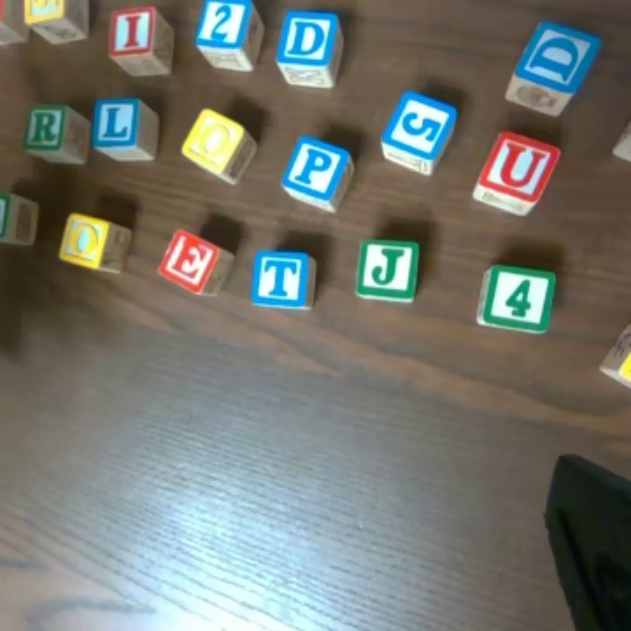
[request] To bring the yellow cube located at <95, 239> to the red-lettered cube located at <197, 263>, should the robot move it toward the left or the right side of the image?
[reply] Right.
[request] To get to the yellow block located at <216, 134> in this view, which way must the yellow cube located at <95, 239> slide, left or right?
[reply] Right.
[request] Does pushing the gripper 0.41 metres ahead make its fingertips overshoot the yellow cube located at <95, 239>? True or false?
[reply] True.
[request] The yellow block located at <216, 134> won't move. To reach it, does the red-lettered cube located at <197, 263> go up or down in the image?
[reply] Up.
[request] Which direction on screen, down or up, brings the yellow cube located at <95, 239> to the yellow block located at <216, 134>?
[reply] Up.
